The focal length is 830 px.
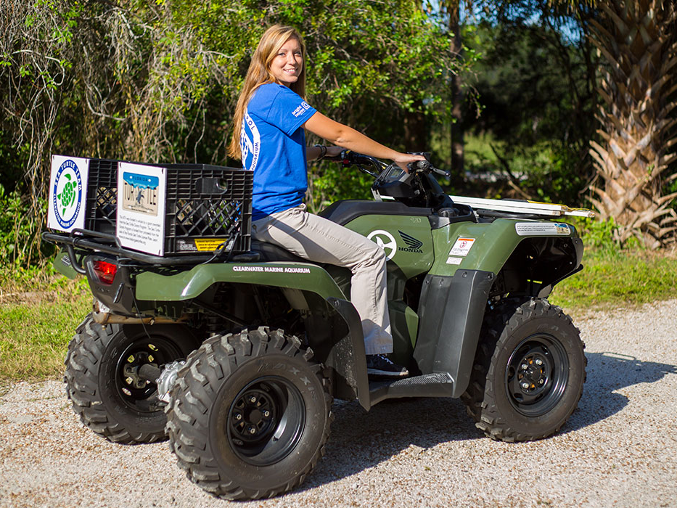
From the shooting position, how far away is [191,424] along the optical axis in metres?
3.63

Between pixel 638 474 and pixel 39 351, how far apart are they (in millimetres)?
4315

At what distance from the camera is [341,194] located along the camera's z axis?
1106cm

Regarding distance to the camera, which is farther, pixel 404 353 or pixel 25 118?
pixel 25 118

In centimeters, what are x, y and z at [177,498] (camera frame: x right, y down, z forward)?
(-74, 113, 384)

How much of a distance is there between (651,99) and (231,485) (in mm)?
8241

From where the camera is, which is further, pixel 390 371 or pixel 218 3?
pixel 218 3

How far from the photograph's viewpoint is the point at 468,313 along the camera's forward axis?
14.2 ft

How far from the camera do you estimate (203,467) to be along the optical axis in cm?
365

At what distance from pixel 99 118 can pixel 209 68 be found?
58.4 inches

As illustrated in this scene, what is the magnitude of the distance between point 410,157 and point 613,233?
6934 millimetres

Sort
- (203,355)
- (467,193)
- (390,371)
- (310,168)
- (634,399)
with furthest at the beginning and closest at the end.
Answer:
(467,193) → (310,168) → (634,399) → (390,371) → (203,355)

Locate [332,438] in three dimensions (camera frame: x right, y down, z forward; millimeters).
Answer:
(-32, 1046, 4694)

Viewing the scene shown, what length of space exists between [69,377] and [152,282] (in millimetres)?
1130

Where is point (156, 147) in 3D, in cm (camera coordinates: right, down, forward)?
(-197, -115, 905)

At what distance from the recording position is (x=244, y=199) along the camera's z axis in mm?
3588

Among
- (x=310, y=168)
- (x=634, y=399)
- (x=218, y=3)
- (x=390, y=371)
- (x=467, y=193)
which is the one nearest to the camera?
(x=390, y=371)

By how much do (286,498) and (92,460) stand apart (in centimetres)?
112

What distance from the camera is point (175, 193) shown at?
344 cm

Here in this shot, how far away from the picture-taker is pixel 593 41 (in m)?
10.2

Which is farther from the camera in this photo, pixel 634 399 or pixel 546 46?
pixel 546 46

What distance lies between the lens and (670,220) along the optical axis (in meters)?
10.4

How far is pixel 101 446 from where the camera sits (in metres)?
4.52
